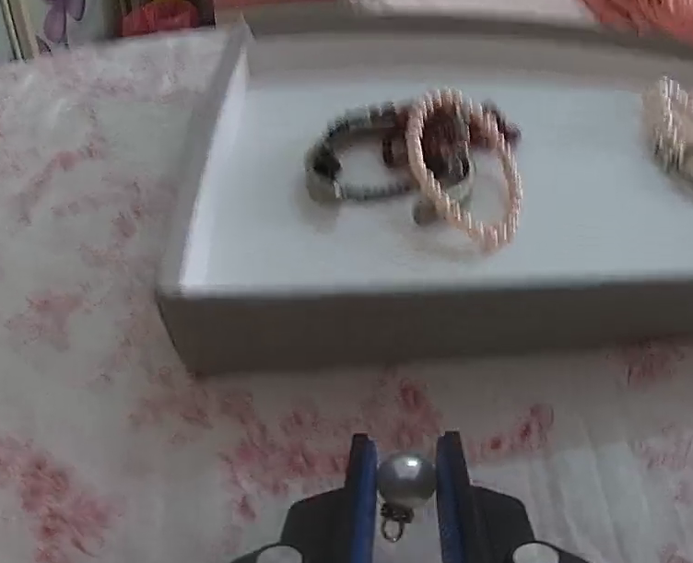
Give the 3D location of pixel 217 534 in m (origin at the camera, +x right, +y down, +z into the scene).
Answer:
(-0.034, 0.063, 0.130)

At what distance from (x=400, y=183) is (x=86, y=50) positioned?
0.290 m

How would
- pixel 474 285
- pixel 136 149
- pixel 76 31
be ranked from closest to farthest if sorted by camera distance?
pixel 474 285 → pixel 136 149 → pixel 76 31

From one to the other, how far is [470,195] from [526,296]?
0.085m

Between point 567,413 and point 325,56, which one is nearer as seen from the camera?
point 567,413

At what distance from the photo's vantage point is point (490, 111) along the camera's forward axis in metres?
0.242

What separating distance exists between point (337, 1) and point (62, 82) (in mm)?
1641

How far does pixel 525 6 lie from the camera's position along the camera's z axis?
123.8cm

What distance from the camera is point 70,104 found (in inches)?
11.75

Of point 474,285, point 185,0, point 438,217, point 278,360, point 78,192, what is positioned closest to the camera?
point 474,285

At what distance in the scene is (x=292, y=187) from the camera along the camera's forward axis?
22.3cm

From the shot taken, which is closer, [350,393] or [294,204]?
[350,393]

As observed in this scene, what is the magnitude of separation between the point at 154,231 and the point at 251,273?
0.050 meters

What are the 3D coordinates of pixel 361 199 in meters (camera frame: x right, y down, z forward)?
(0.006, -0.031, 0.216)

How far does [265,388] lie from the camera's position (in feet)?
0.528

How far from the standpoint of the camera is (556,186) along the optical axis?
22.3 cm

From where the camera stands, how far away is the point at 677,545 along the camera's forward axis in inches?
4.70

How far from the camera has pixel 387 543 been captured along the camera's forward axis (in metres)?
0.128

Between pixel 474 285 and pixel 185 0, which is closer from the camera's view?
pixel 474 285

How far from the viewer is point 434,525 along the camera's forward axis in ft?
0.427

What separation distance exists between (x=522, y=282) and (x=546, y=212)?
85 mm

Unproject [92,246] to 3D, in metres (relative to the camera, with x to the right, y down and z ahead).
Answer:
(-0.100, -0.015, 0.207)

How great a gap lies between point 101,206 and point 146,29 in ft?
5.827
